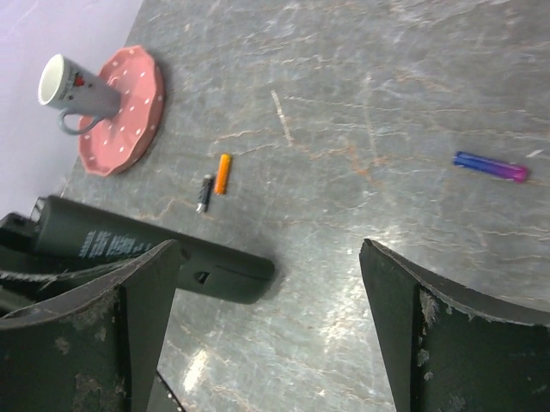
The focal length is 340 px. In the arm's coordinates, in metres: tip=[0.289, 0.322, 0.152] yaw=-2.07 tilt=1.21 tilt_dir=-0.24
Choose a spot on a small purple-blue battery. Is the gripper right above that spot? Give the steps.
Small purple-blue battery: at (512, 172)
Going straight down, the gripper lands at: (369, 265)
Gap right in the image ≈ 0.101 m
Gap up in the image ≈ 0.053 m
Image right, in the arm's axes = (cos(yaw), sin(yaw)) = (cos(-2.07), sin(-2.07)) = (-0.479, -0.878)
Image up, in the arm's axes = (-sin(yaw), cos(yaw)) = (0.878, -0.479)
Move = gap right * image right + gap up * image up = 0.101 * (-0.479, -0.878) + 0.053 * (0.878, -0.479) = (-0.002, -0.114) m
Goal = tip + move = (0.289, 0.322) + (-0.002, -0.114) = (0.287, 0.208) m
Length of the move = sqrt((-0.002)^2 + (-0.114)^2) = 0.114 m
Lined up (within 0.02 m)? 0.114 >= 0.02, so no
